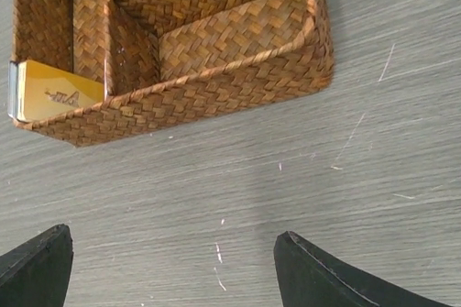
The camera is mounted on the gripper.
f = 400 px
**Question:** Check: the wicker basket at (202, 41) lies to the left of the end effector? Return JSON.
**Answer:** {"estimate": false}

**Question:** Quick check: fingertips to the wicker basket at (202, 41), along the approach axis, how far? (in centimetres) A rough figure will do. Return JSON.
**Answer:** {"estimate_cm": 24}

